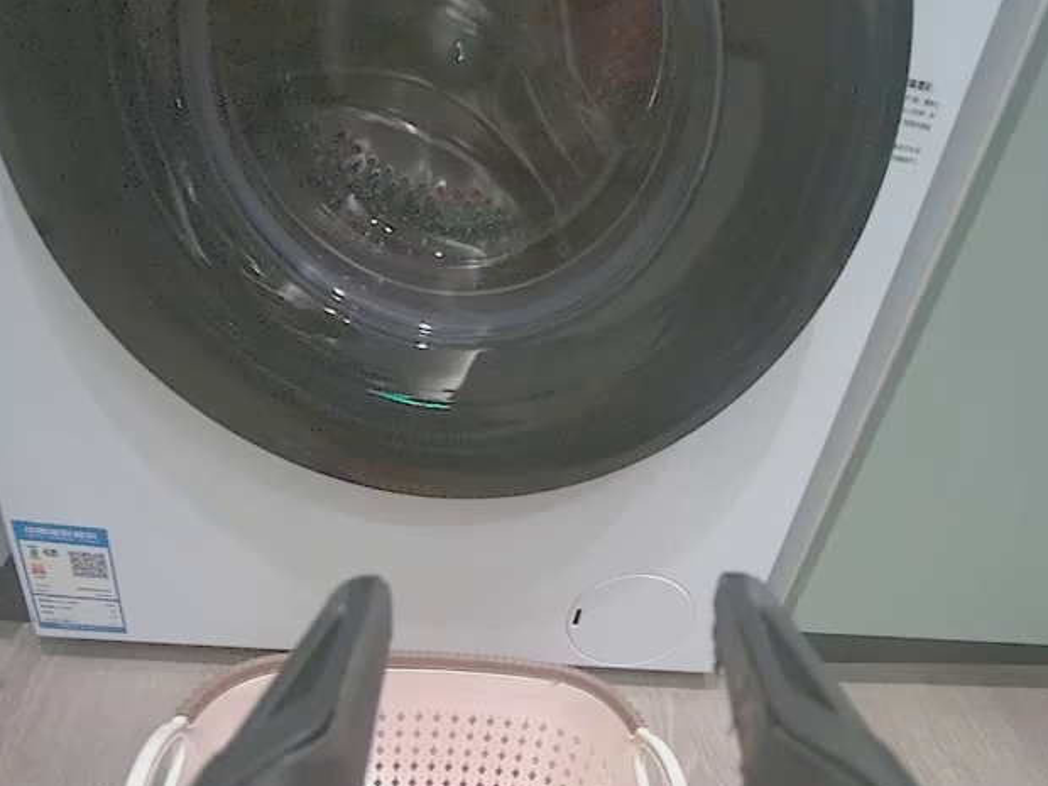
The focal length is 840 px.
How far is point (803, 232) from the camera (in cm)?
48.0
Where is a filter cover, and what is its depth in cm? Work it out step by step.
Location: (634, 619)
Edge pixels: (568, 619), (692, 619)
Apparent size = 692 - 568 = 124 px
Physical size: about 10.8 cm
Depth = focal length * physical size / apparent size = 840 * 10.8 / 124 = 73.2 cm
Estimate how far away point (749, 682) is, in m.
0.088
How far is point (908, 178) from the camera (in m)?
0.510
